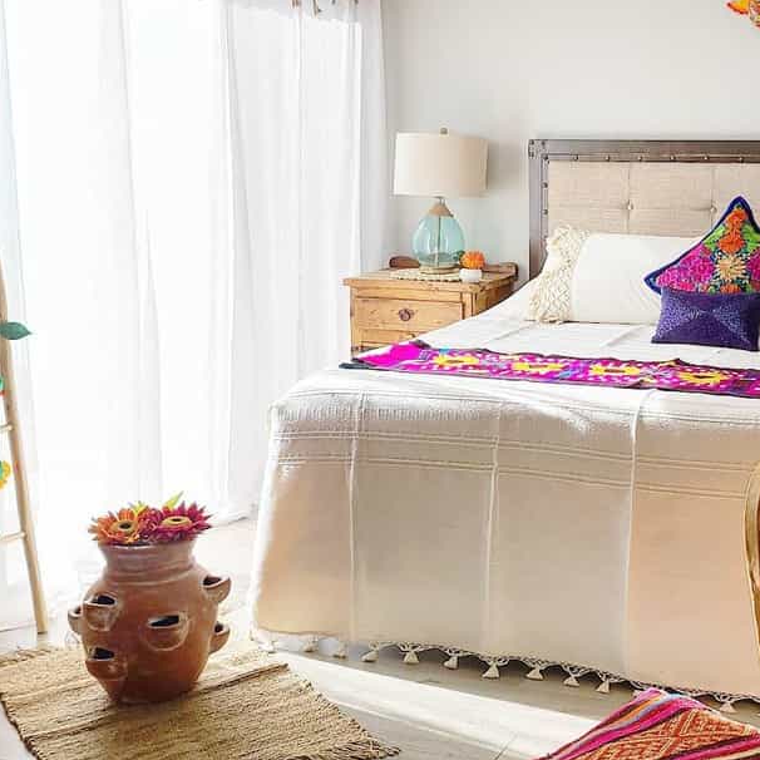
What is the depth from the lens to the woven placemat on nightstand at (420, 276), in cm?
520.3
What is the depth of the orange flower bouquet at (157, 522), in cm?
305.5
